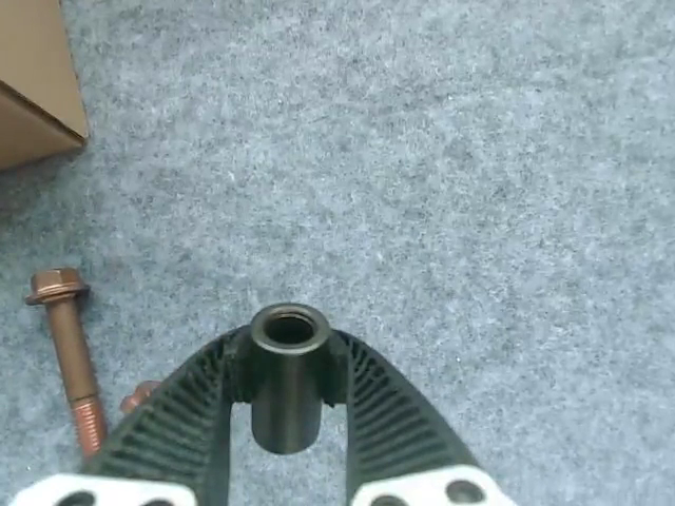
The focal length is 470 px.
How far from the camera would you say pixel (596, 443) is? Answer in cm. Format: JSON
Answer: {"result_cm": 15.8}
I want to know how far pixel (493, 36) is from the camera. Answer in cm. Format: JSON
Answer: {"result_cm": 18.0}
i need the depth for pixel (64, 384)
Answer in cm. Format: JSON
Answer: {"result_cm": 16.3}
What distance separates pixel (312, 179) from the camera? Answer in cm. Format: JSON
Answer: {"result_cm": 17.5}
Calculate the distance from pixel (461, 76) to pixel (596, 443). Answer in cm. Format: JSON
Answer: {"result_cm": 13.6}
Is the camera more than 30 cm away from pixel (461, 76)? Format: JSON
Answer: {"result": false}
